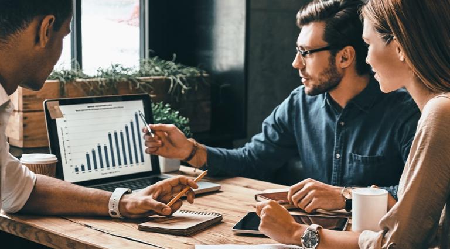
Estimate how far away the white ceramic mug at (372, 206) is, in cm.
199.8
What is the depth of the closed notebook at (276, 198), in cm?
227.0
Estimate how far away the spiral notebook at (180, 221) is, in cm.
205.1
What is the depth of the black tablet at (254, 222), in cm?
206.8
